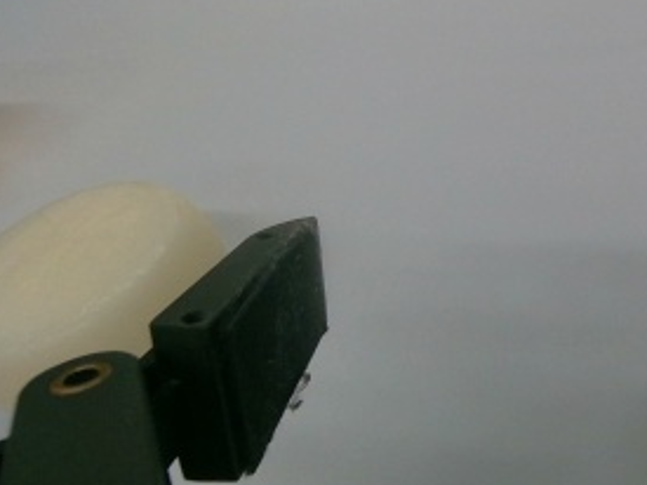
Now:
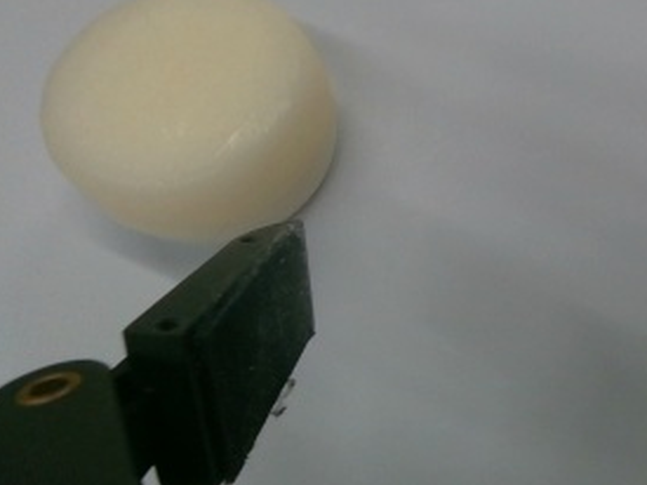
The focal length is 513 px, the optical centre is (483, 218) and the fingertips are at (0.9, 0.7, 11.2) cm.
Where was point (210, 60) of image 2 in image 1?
[95, 234]
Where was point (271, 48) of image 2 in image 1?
[153, 211]
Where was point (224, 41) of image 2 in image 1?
[110, 217]
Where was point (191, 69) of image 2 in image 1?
[77, 246]
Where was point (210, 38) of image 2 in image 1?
[98, 219]
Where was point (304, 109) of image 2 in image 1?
[182, 248]
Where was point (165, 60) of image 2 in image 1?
[55, 246]
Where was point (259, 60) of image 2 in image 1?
[141, 222]
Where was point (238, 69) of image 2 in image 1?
[120, 234]
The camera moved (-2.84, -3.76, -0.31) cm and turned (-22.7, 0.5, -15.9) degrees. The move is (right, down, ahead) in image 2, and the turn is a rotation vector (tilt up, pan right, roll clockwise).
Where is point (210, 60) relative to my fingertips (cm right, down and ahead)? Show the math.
Match in image 1: (95, 234)
Lens distortion: small
Corrected for the turn = (95, 234) rotated by (22.7, -0.5, 15.9) degrees = (84, -103)
Parallax in y = -103 − 60 = -163 px
Pixels from centre = -103 − 218 = -321 px
Depth = (focal length × move down − pixels from centre × move ahead) / parallax = (513 × (-3.76) − (-321) × (-0.31)) / (-163) = (-1928.88 − 99.51) / (-163) = -2028.39 / (-163) = 12.4 cm
Right of the camera = (x − centre x) × depth / focal length = (210 − 483) × 12.4 / 513 = -6.6 cm
Down from the camera = (y − centre y) × depth / focal length = (60 − 218) × 12.4 / 513 = -3.8 cm
From the fingertips = (right, down, depth) − fingertips = (-6.6, -3.8, 12.4) − (0.9, 0.7, 11.2) = (-7.5, -4.5, 1.2) cm
Would the fingertips close on that exact spot? no
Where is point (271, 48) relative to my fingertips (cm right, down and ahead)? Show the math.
Match in image 1: (153, 211)
Lens distortion: small
Corrected for the turn = (153, 211) rotated by (22.7, -0.5, 15.9) degrees = (150, -112)
Parallax in y = -112 − 48 = -160 px
Pixels from centre = -112 − 218 = -330 px
Depth = (focal length × move down − pixels from centre × move ahead) / parallax = (513 × (-3.76) − (-330) × (-0.31)) / (-160) = (-1928.88 − 102.3) / (-160) = -2031.18 / (-160) = 12.7 cm
Right of the camera = (x − centre x) × depth / focal length = (271 − 483) × 12.7 / 513 = -5.2 cm
Down from the camera = (y − centre y) × depth / focal length = (48 − 218) × 12.7 / 513 = -4.2 cm
From the fingertips = (right, down, depth) − fingertips = (-5.2, -4.2, 12.7) − (0.9, 0.7, 11.2) = (-6.1, -4.9, 1.5) cm
Would the fingertips close on that exact spot? no
